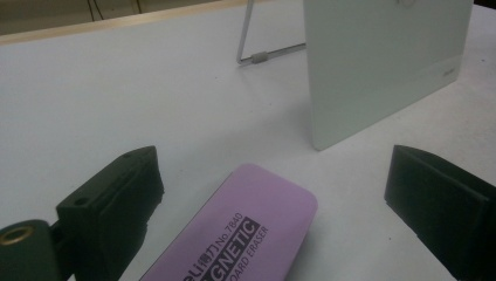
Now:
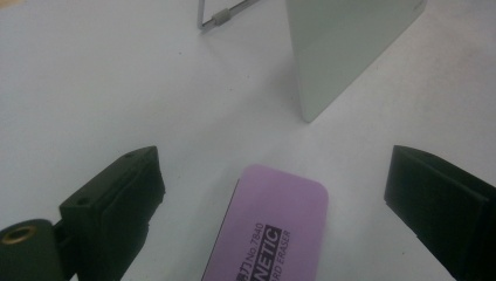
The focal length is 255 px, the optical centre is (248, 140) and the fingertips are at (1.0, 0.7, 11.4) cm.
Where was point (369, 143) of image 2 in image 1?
[378, 180]
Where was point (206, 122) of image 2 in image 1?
[220, 133]
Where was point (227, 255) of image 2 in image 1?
[198, 235]
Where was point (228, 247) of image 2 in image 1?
[202, 229]
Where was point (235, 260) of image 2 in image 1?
[205, 241]
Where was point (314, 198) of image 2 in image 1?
[300, 201]
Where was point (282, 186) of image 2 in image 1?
[272, 187]
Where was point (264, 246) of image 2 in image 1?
[238, 236]
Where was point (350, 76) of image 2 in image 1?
[368, 118]
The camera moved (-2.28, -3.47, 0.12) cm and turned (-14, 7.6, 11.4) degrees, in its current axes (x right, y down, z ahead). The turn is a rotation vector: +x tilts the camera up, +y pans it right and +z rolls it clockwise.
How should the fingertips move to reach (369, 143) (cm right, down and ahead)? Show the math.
Same point in image 1: (378, 180)
Lens distortion: small
With the camera's turn undone = (378, 180) rotated by (14, -7.6, -11.4) degrees = (337, 95)
Shift in y = 95 - 143 = -48 px
Pixels from centre = 95 - 140 = -45 px
Depth = (focal length * move down - pixels from centre * move ahead) / shift = (255 * (-3.47) - (-45) * 0.12) / (-48) = (-884.85 - (-5.4)) / (-48) = -879.45 / (-48) = 18.3 cm
Right of the camera = (x - centre x) * depth / focal length = (369 - 248) * 18.3 / 255 = 8.7 cm
Down from the camera = (y - centre y) * depth / focal length = (143 - 140) * 18.3 / 255 = 0.2 cm
Offset = (right, down, depth) - fingertips = (8.7, 0.2, 18.3) - (1.0, 0.7, 11.4) = (7.7, -0.5, 6.9) cm
Between the fingers? no
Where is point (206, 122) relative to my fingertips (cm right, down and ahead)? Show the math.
Same point in image 1: (220, 133)
Lens distortion: small
With the camera's turn undone = (220, 133) rotated by (14, -7.6, -11.4) degrees = (176, 78)
Shift in y = 78 - 122 = -44 px
Pixels from centre = 78 - 140 = -62 px
Depth = (focal length * move down - pixels from centre * move ahead) / shift = (255 * (-3.47) - (-62) * 0.12) / (-44) = (-884.85 - (-7.44)) / (-44) = -877.41 / (-44) = 19.9 cm
Right of the camera = (x - centre x) * depth / focal length = (206 - 248) * 19.9 / 255 = -3.3 cm
Down from the camera = (y - centre y) * depth / focal length = (122 - 140) * 19.9 / 255 = -1.4 cm
Offset = (right, down, depth) - fingertips = (-3.3, -1.4, 19.9) - (1.0, 0.7, 11.4) = (-4.3, -2.1, 8.5) cm
Between the fingers? no
